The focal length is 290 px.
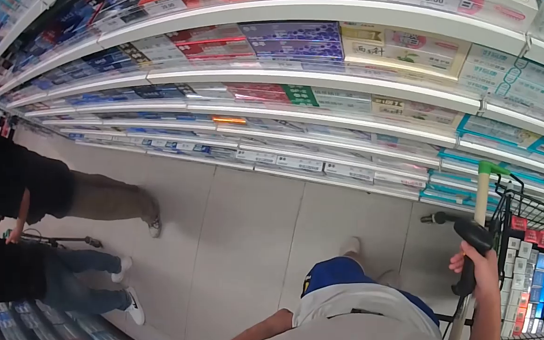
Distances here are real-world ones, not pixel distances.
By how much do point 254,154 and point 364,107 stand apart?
79.4 cm

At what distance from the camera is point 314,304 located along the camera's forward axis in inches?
21.56

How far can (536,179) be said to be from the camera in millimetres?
667

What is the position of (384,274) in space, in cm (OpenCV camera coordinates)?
(54.7, 51.4, 128.3)

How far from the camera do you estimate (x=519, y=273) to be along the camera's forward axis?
620 millimetres

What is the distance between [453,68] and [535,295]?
2.607 feet

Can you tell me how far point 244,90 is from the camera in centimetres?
80.4

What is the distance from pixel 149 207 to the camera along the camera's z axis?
5.901ft

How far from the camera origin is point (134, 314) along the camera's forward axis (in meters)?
1.677

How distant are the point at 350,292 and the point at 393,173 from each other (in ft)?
2.382

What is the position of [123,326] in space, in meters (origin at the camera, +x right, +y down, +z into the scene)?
(-1.124, 1.045, 1.650)

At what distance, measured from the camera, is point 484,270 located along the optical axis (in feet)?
1.286

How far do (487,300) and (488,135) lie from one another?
16.70 inches

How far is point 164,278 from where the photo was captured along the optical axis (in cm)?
173.1

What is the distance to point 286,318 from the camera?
55.7cm

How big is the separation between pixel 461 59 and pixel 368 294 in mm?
475

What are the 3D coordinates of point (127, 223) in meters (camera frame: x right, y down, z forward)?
(-1.055, 0.346, 1.881)

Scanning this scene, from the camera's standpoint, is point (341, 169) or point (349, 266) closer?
point (349, 266)

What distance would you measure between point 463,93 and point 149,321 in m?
2.102
